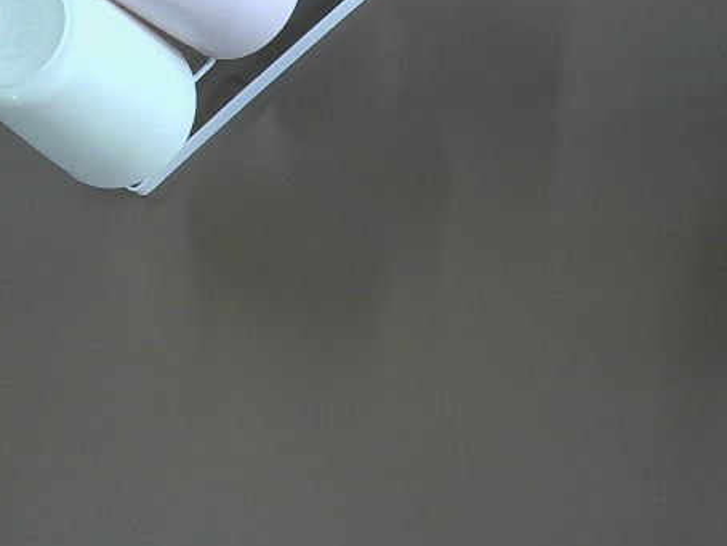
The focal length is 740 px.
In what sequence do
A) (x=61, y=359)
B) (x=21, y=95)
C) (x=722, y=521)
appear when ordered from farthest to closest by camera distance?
(x=61, y=359) > (x=722, y=521) > (x=21, y=95)

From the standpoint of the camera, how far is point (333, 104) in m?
0.413

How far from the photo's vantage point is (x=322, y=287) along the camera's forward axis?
40.3 cm

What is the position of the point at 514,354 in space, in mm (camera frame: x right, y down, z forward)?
(78, 42, 387)

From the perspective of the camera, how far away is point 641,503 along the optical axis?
372 millimetres

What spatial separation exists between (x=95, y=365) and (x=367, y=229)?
0.170 meters

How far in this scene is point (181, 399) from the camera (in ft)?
1.332

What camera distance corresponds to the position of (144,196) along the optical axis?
0.421 meters

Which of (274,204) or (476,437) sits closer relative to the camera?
(476,437)

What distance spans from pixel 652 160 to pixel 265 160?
206 mm

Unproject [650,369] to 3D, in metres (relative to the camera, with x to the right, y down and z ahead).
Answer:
(0.144, 0.048, 0.378)

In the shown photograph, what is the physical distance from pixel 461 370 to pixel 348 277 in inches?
3.05

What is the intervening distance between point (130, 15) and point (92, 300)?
7.08 inches

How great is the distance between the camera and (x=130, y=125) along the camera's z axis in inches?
11.76

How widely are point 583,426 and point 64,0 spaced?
302mm

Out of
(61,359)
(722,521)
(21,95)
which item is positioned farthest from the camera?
(61,359)

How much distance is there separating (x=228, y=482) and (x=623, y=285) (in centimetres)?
23.1

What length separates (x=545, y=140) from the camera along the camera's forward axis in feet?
1.301

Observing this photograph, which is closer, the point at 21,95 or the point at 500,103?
the point at 21,95

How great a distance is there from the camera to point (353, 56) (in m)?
0.415

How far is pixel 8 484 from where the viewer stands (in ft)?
1.354

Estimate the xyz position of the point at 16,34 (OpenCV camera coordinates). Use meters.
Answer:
(-0.123, -0.085, 0.261)

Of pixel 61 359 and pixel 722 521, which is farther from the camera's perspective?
pixel 61 359
